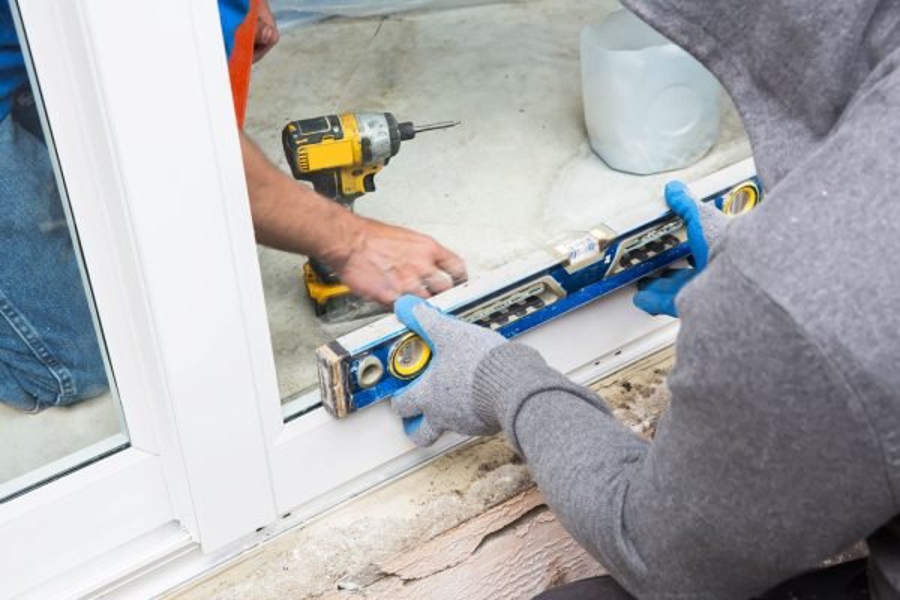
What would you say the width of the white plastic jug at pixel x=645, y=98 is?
0.16 m
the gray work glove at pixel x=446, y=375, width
0.11 m
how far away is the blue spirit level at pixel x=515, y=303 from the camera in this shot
1.64 m
